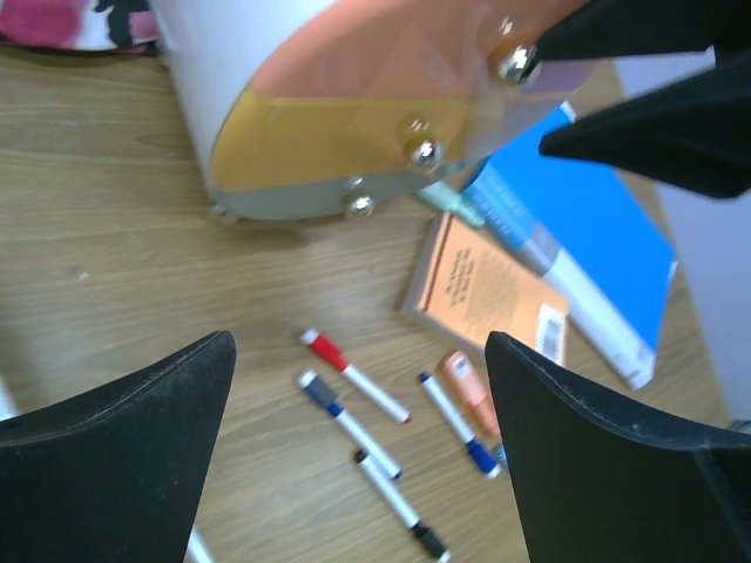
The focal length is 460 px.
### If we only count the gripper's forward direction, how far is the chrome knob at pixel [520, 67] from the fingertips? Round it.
12 centimetres.

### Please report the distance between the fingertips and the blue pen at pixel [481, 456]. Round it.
roughly 29 centimetres

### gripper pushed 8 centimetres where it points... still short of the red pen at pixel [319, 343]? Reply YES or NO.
YES

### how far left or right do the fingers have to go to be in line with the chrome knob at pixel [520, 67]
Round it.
About 7 centimetres right.

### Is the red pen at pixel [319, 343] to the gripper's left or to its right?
Confirmed: left.

